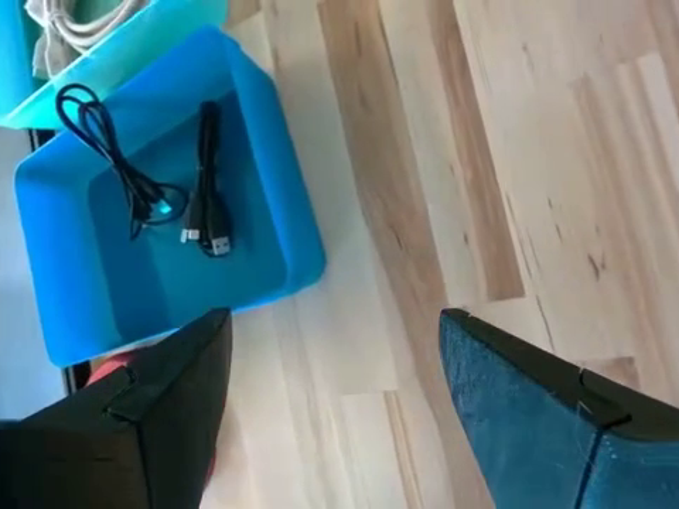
- In image coordinates, must the blue bin at x=120, y=289 move up or down to reach the teal bin at x=115, y=65?
= up
- Should the robot shift its gripper right or left to make more space between the gripper and the blue bin at x=120, y=289?
= right
- Judging by the picture, is the teal bin at x=115, y=65 right of the gripper or left of it?
= left
